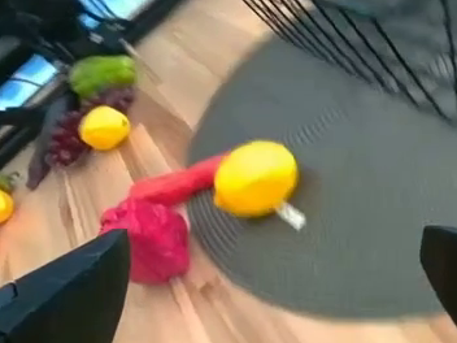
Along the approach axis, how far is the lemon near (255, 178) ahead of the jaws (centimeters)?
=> 19.8 centimeters
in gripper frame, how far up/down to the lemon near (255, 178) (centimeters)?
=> down: 6.0 centimeters
